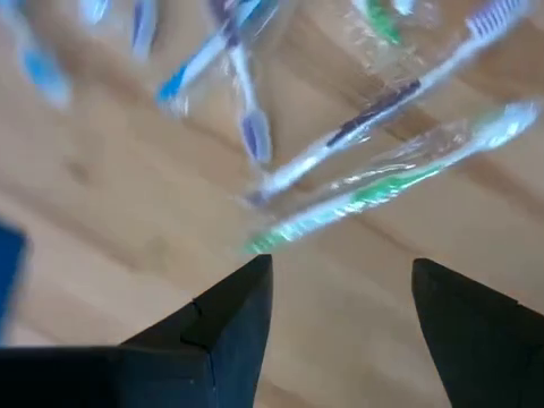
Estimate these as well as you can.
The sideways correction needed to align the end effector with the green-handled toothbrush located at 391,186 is 38 millimetres to the right.
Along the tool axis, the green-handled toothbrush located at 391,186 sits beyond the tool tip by 116 millimetres.
